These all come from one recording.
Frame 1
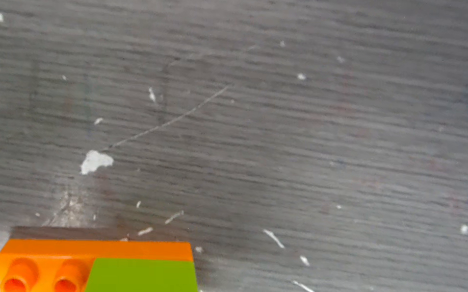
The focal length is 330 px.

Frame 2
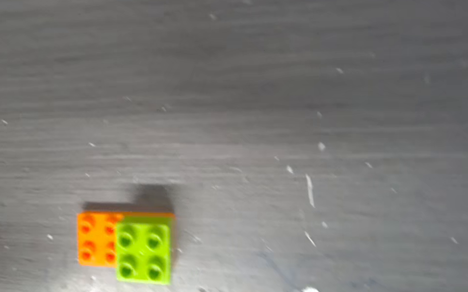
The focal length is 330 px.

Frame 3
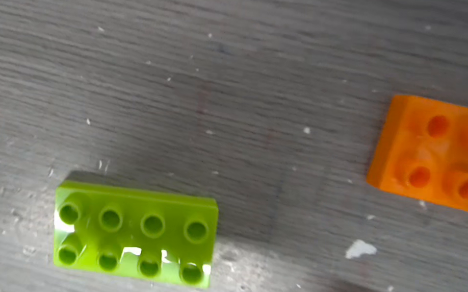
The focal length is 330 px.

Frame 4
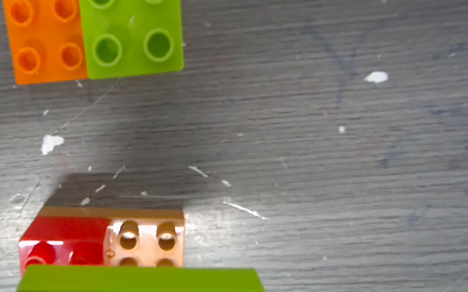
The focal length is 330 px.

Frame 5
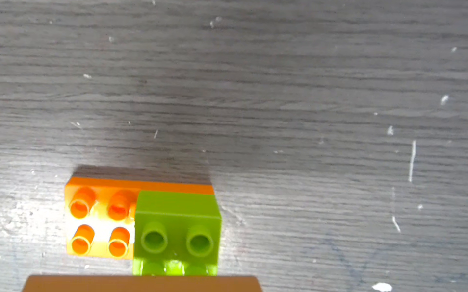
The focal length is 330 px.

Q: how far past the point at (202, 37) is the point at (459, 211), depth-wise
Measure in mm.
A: 36
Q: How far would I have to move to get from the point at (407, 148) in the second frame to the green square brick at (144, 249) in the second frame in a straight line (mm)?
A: 153
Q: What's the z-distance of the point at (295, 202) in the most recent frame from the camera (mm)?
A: 153
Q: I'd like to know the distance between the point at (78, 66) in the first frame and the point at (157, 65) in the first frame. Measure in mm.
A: 24
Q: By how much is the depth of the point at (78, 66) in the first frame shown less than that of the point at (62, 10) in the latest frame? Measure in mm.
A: 27
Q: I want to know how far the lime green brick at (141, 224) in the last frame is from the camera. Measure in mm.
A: 114
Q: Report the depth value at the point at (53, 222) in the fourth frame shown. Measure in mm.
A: 119
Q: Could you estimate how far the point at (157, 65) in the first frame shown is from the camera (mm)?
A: 94
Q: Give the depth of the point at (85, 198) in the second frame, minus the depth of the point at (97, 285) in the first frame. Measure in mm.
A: 125
